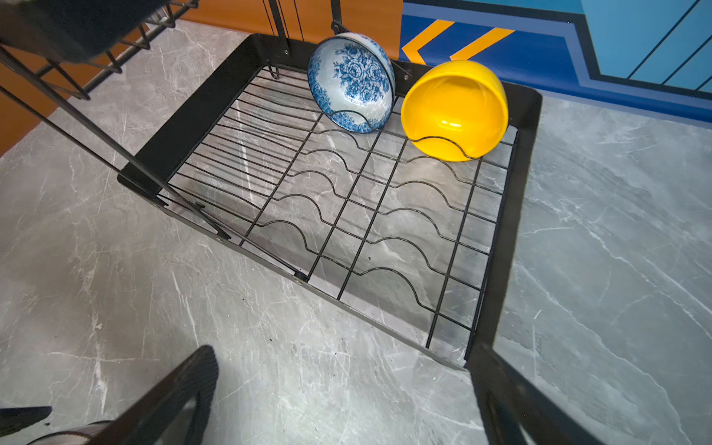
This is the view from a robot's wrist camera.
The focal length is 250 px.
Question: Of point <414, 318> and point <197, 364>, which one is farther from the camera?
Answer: Point <414, 318> lies farther out.

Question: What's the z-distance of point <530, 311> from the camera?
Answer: The camera is 25 cm from point <530, 311>.

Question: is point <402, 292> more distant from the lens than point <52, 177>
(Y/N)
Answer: N

